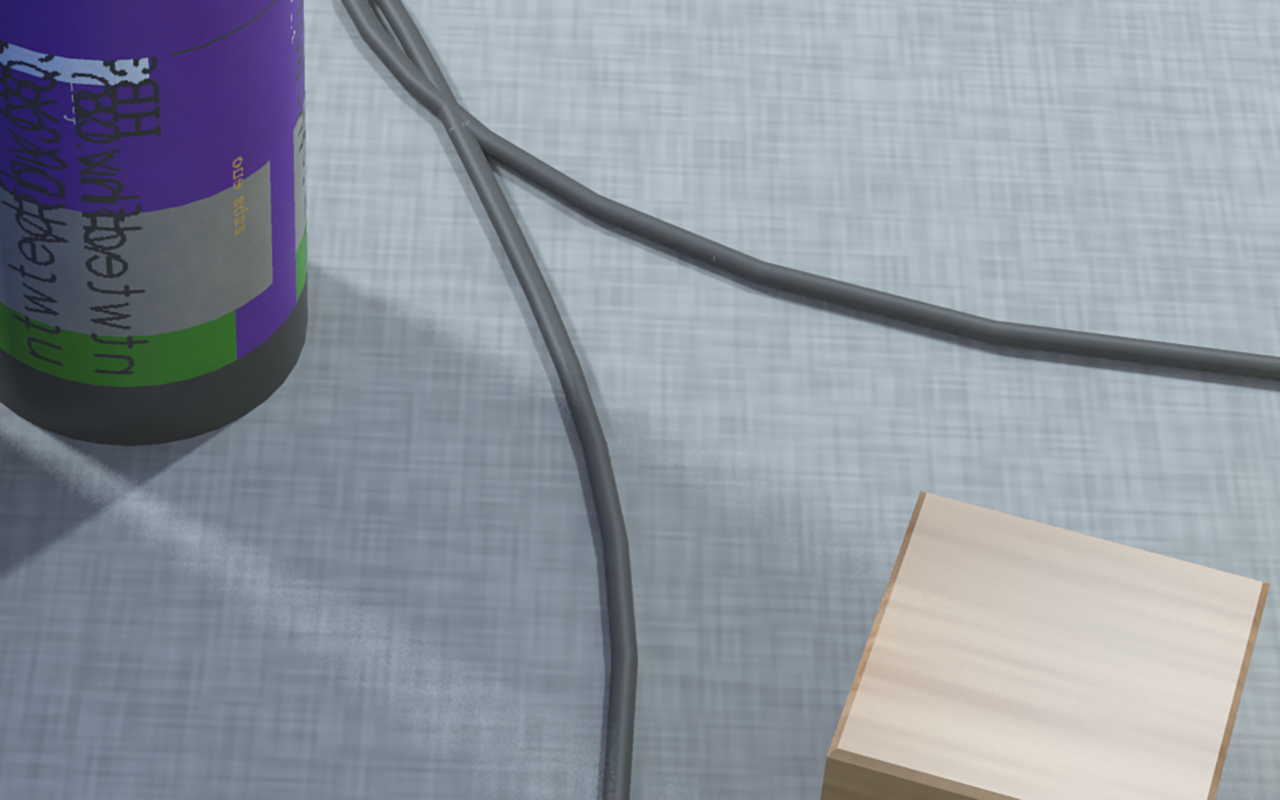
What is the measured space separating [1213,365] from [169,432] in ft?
0.613

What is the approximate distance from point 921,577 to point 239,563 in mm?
129

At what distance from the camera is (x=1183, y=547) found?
2.088 feet

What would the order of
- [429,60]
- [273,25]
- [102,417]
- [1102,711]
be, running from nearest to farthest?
1. [1102,711]
2. [273,25]
3. [102,417]
4. [429,60]

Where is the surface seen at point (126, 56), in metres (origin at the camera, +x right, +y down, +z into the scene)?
(-0.080, -0.054, 0.575)

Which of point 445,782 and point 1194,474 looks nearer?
point 445,782

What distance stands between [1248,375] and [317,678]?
0.590 ft

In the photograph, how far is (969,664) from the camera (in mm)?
544

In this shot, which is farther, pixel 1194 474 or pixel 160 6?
pixel 1194 474

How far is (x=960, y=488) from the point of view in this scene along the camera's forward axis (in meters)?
0.643

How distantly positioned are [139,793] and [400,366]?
0.340 ft

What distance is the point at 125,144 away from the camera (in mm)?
588

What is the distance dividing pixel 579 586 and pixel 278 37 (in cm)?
10.6

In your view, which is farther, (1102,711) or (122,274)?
(122,274)

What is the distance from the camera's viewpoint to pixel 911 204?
692mm

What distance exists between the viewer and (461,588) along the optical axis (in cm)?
62.1

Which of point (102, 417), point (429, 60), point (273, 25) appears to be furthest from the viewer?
point (429, 60)

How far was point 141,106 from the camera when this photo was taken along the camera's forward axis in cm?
58.2

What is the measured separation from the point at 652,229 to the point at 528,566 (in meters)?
0.083

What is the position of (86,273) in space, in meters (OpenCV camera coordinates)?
(-0.092, -0.021, 0.609)

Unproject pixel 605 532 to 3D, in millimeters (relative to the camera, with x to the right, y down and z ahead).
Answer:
(-6, 23, 627)

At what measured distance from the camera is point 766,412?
653 millimetres

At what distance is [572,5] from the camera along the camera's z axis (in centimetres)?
72.6
